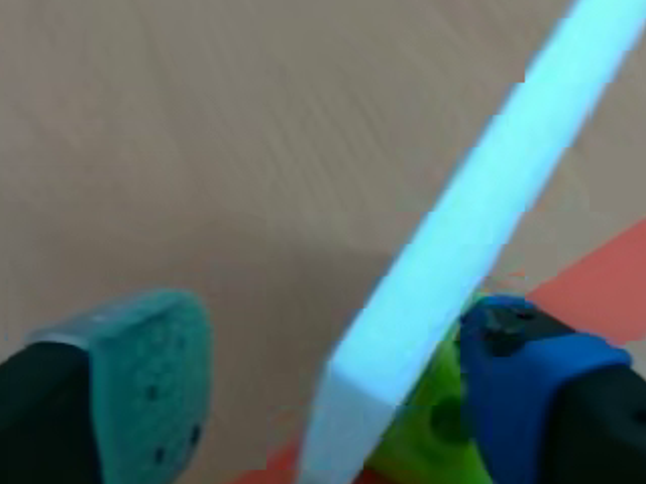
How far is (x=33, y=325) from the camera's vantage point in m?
0.157

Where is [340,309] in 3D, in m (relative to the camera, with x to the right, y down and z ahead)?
(0.004, 0.014, 0.159)

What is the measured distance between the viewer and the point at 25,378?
79 millimetres

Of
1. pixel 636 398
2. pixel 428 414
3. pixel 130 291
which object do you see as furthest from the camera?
pixel 130 291

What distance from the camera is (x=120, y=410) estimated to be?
0.088 meters

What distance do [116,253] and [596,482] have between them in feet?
0.382

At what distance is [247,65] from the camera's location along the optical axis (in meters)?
0.186

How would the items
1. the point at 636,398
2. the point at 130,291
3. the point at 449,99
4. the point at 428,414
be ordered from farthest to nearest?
1. the point at 449,99
2. the point at 130,291
3. the point at 428,414
4. the point at 636,398

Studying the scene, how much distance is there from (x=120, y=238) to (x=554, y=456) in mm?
110

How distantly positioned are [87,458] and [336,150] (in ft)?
0.347

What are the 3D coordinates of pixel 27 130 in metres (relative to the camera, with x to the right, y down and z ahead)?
(-0.062, -0.023, 0.177)

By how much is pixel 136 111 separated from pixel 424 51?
2.64 inches

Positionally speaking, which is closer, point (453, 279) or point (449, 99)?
point (453, 279)

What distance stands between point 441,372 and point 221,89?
0.084 meters

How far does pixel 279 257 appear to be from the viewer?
16.4 centimetres

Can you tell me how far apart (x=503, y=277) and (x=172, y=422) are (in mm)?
85

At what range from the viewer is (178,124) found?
0.178m

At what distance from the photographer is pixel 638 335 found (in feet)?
0.512

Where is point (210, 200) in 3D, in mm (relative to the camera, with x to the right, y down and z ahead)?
(-23, -8, 170)

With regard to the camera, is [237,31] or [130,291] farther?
[237,31]

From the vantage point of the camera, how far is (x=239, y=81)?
0.184m

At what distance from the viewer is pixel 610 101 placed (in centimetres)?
18.3
